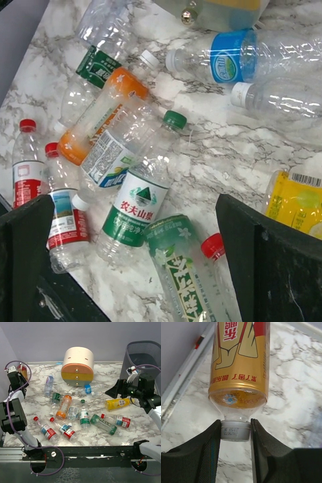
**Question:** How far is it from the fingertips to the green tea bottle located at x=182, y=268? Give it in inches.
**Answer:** The distance separating the green tea bottle located at x=182, y=268 from the fingertips is 8.5 inches.

